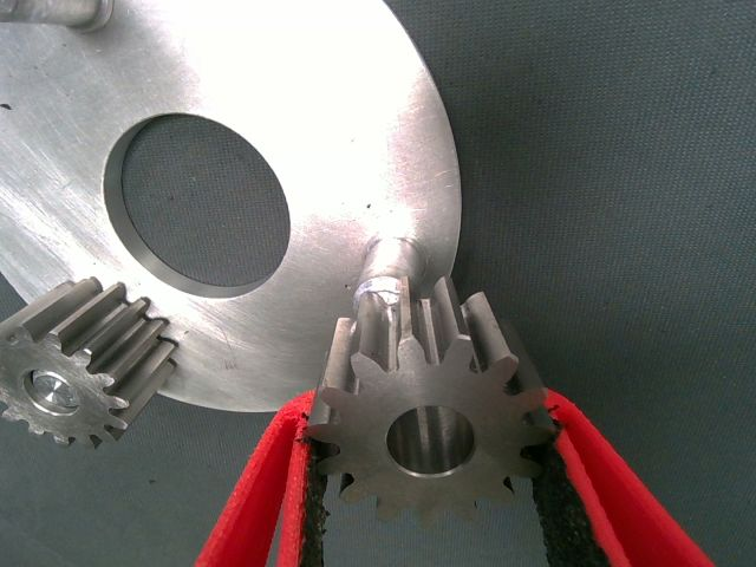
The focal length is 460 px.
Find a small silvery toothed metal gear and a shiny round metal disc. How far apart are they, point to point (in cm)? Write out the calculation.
Small silvery toothed metal gear: pixel (85, 359), depth ≈ 11.0 cm
Shiny round metal disc: pixel (324, 83), depth ≈ 10.0 cm
Difference across the image ≈ 8.6 cm
Depth difference = 11.0 - 10.0 = 1.0 cm
Total distance = sqrt(difference across the image^2 + depth difference^2) = sqrt(8.6^2 + 1.0^2) = 8.7 cm
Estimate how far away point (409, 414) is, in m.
0.09
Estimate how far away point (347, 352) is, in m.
0.08
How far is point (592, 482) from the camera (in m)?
0.07
